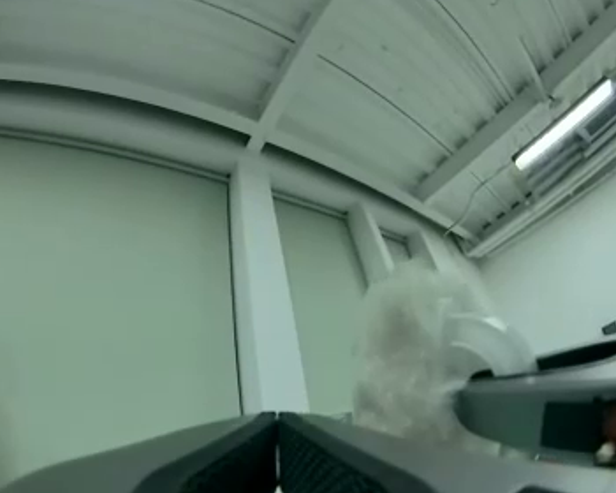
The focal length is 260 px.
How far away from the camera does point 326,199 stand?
7.103 ft

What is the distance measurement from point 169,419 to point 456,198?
3.280 m

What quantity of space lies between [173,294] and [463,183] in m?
2.962

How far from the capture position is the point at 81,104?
3.752ft

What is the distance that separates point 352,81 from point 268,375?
188.5cm

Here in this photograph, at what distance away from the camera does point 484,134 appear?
2205 mm

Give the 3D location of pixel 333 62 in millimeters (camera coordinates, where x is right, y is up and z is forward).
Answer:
(182, 1208, 1601)

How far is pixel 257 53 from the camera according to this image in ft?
4.745

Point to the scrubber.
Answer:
(423,345)

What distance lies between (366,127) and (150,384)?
2187mm

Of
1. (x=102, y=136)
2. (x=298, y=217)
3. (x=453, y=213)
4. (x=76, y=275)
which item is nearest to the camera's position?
(x=76, y=275)

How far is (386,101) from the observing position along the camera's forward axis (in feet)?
6.219

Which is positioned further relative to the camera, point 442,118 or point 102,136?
point 442,118

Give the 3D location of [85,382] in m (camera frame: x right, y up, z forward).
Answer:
(-0.771, -0.455, 0.659)

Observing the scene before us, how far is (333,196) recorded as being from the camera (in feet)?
7.056

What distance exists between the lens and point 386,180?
2.387 metres

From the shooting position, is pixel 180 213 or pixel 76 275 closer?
pixel 76 275

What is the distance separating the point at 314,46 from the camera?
1.338 m
